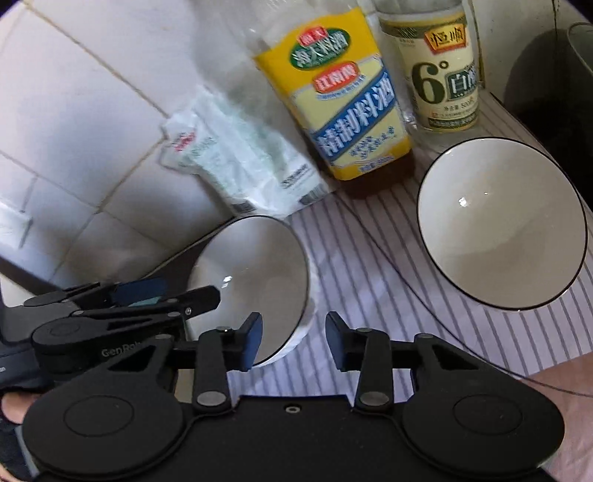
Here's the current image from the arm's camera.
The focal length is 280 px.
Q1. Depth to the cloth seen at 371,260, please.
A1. About 22.9 centimetres

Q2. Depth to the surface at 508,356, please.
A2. About 14.9 centimetres

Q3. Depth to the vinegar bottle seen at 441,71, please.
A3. About 14.9 centimetres

